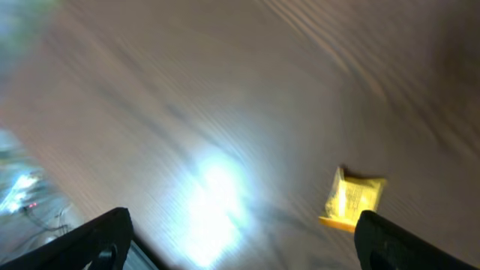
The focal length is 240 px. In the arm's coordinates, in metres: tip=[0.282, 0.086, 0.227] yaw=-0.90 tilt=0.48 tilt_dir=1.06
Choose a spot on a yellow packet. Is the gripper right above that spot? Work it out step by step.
Yellow packet: pixel (355, 193)
Going straight down, the gripper lands at: (275, 157)
Offset right in the image ≈ 0.097 m
Offset up in the image ≈ -0.037 m
Image right, in the arm's axes = (cos(yaw), sin(yaw)) = (cos(-0.90), sin(-0.90)) = (0.622, -0.783)
Image up, in the arm's axes = (-sin(yaw), cos(yaw)) = (0.783, 0.622)
Move = offset right · image right + offset up · image up = 0.097 · (0.622, -0.783) + (-0.037) · (0.783, 0.622) = (0.031, -0.099) m
New position = tip + move = (0.282, 0.086) + (0.031, -0.099) = (0.313, -0.013) m
Length of the move = √(0.031² + (-0.099)²) = 0.104 m
Lined up (within 0.02 m)? 0.104 ≥ 0.02, so no
